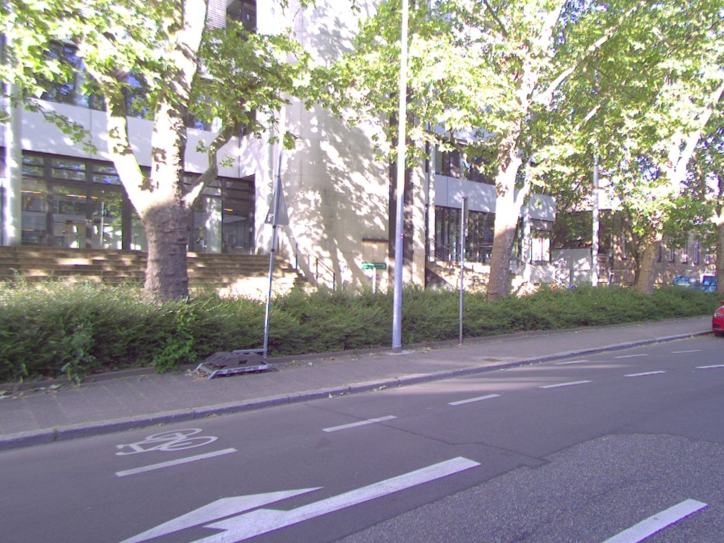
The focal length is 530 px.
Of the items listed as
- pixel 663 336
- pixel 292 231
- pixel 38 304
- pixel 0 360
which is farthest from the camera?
pixel 292 231

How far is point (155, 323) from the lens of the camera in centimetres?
796

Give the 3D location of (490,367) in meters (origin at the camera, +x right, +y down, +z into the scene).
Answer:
(2.34, 1.67, 9.45)

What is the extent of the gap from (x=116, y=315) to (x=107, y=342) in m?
0.39

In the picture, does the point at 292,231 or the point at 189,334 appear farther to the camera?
the point at 292,231

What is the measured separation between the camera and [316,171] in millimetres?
19223

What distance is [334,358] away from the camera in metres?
9.54

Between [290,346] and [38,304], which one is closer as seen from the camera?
[38,304]

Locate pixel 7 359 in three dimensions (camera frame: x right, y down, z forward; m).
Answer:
(-4.39, 1.05, 6.71)

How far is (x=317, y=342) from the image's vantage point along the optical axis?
981 centimetres

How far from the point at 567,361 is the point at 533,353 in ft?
2.30

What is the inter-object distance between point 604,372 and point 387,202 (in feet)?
44.1

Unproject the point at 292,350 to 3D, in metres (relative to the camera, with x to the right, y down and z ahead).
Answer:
(-1.22, 1.35, 9.40)

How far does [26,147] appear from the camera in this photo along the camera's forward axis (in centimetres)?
1796

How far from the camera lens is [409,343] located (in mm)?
10957

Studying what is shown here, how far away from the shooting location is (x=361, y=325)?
1060 cm

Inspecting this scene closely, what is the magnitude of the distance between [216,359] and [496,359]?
524 centimetres

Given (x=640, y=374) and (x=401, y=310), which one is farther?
(x=401, y=310)

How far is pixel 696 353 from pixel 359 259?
12.0 meters

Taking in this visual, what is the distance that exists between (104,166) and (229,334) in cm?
1860

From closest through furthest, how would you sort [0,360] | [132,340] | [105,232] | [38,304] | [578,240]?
[0,360] < [38,304] < [132,340] < [105,232] < [578,240]

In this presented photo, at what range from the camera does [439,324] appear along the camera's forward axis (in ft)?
38.1

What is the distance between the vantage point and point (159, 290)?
8645 millimetres
